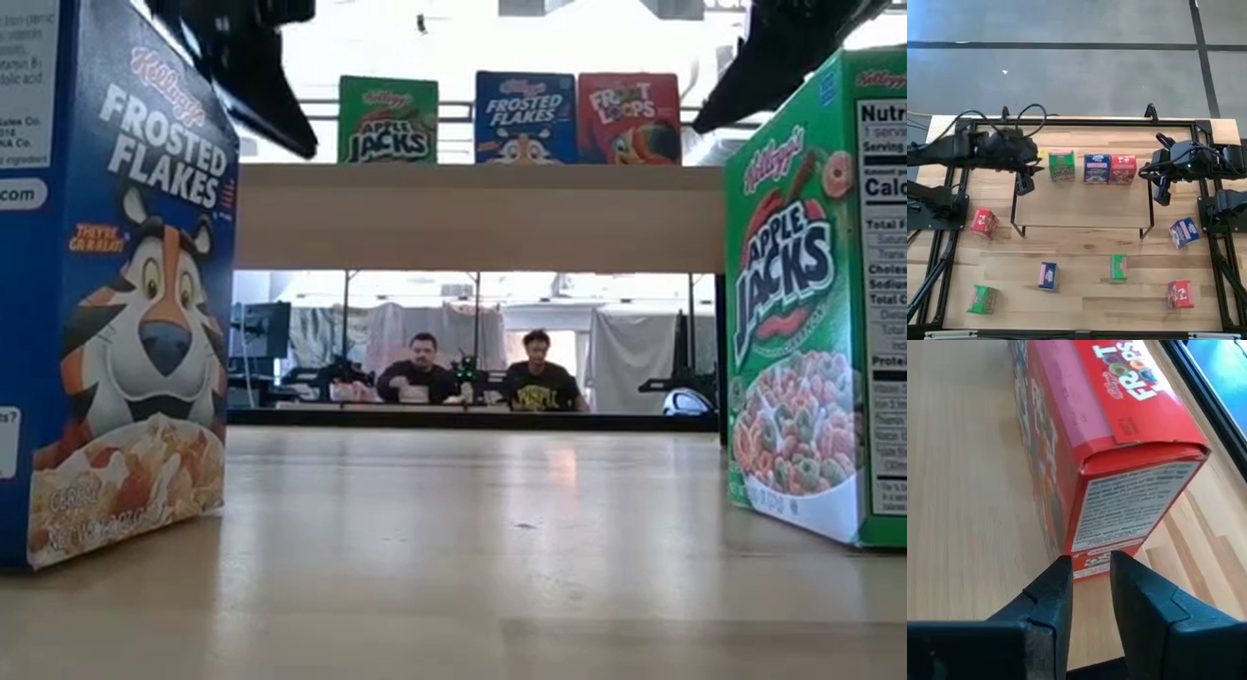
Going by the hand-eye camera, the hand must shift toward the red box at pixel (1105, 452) up.
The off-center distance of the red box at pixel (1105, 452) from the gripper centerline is 0.1 cm to the right.
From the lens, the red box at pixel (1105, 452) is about 8.6 cm away.
